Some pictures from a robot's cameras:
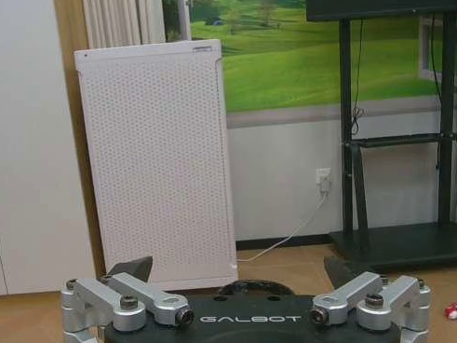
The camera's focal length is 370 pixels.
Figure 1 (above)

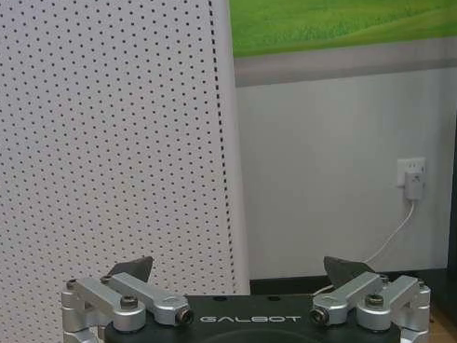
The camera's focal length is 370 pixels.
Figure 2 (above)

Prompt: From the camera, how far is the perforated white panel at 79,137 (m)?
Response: The depth is 0.60 m.

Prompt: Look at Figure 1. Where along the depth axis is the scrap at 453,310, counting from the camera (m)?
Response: Somewhere near 1.32 m.

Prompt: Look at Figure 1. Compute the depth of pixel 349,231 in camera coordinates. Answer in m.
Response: It's about 1.93 m away.

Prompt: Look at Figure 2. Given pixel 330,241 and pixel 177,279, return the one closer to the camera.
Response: Pixel 177,279.

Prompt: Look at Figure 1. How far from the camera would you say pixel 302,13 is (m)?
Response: It's 1.86 m away.

